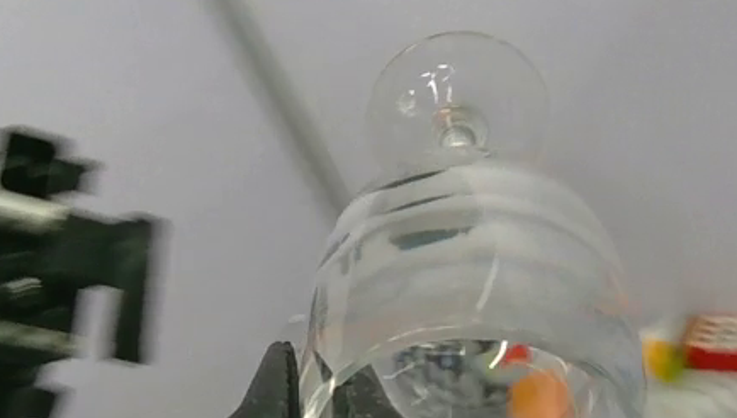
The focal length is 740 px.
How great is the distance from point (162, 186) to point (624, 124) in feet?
1.920

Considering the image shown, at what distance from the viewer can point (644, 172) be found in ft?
2.733

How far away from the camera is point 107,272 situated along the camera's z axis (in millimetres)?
395

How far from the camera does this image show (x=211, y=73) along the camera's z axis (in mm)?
1061

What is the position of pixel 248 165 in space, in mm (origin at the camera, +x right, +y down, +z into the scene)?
(-178, -62, 1087)

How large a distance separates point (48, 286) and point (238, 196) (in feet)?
2.257

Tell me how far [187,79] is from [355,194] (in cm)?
30.7

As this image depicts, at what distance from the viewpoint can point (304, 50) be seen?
103.5 cm

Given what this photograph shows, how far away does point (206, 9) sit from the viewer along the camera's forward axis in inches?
41.97

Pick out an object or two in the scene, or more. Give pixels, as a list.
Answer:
- clear wine glass (478, 311)

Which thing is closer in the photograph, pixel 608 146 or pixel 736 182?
pixel 736 182

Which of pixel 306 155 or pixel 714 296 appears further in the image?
pixel 306 155

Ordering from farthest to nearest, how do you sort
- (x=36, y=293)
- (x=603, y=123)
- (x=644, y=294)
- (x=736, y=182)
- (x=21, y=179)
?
(x=644, y=294) → (x=603, y=123) → (x=736, y=182) → (x=21, y=179) → (x=36, y=293)

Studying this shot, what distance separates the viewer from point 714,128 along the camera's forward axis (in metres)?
0.760

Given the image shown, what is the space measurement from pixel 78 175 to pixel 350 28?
583mm

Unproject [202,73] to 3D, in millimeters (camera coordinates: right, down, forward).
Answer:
(-237, -191, 1053)

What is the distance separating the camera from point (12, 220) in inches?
16.15

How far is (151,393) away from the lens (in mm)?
948
